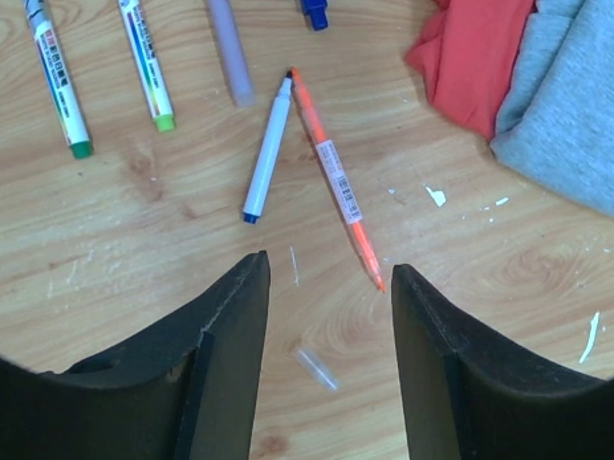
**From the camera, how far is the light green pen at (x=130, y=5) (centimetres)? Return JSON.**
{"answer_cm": 26.9}

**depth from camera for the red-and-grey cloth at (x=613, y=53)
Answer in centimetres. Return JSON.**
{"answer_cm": 27.6}

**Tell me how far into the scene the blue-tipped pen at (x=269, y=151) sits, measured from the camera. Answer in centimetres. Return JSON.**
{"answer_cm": 28.5}

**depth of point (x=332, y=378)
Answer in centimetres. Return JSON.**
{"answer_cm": 30.5}

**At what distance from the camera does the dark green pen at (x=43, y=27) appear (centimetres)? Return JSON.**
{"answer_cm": 26.5}

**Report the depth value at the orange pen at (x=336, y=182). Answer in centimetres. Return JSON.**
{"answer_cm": 28.9}

